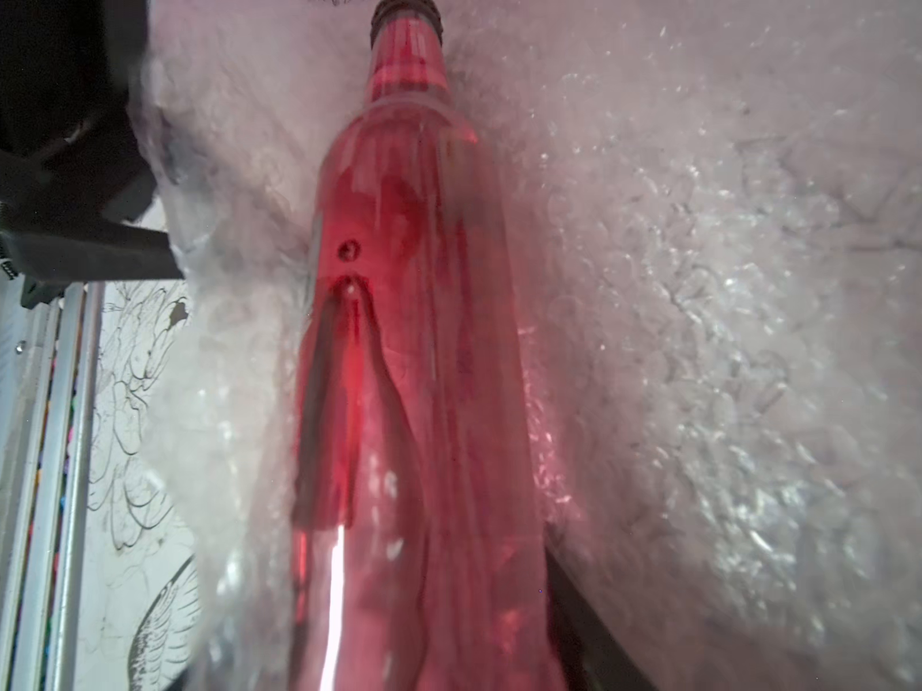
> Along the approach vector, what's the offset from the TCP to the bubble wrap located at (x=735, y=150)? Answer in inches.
2.0in.
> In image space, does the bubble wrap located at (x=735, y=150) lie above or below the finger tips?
Above.
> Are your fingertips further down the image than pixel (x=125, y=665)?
No.
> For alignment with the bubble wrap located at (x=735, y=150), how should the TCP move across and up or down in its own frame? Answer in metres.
Right by 0.086m, up by 0.084m.
